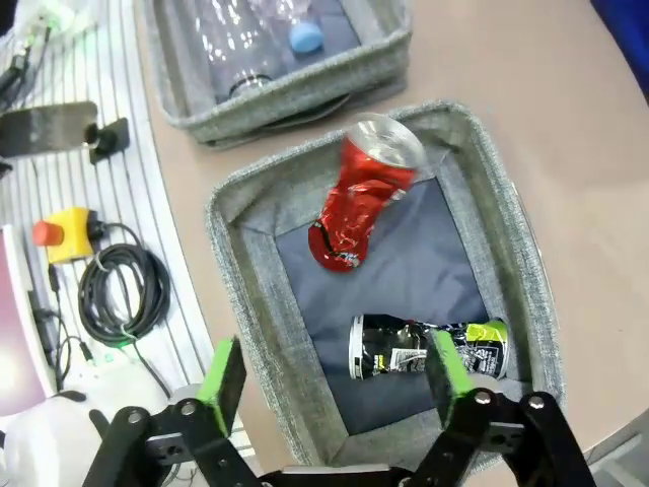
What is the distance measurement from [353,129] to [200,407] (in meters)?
0.206

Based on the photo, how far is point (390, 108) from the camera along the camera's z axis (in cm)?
33.6

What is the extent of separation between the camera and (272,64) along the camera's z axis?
339mm

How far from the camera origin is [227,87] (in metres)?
0.341

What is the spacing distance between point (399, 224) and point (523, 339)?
0.154 meters

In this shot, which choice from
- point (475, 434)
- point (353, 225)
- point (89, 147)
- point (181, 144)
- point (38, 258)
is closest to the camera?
point (475, 434)

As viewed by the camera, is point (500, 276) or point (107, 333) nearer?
point (500, 276)

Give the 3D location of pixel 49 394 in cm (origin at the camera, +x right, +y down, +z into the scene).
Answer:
(-42.7, 22.2, 42.3)

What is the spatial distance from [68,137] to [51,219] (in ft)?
0.413

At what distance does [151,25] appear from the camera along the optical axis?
0.282 meters

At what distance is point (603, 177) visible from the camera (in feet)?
1.026

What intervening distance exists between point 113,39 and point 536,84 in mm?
687

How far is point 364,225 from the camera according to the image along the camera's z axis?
0.881 feet

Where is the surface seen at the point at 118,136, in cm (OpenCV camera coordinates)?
(-33.0, -18.2, 50.3)

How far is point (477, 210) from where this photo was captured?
308 mm

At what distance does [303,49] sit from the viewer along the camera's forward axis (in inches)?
12.60

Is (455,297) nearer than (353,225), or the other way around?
(353,225)

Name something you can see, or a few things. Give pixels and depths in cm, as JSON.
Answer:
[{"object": "basket", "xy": [238, 273], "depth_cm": 27.1}, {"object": "red can", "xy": [360, 198], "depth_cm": 25.4}]
